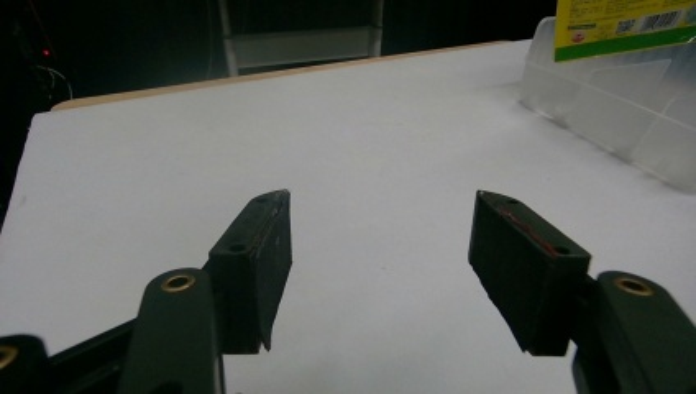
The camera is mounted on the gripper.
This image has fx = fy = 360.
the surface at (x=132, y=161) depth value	31 centimetres.
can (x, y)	Not in the image.
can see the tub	1.
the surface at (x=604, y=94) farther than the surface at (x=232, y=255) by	27 centimetres.
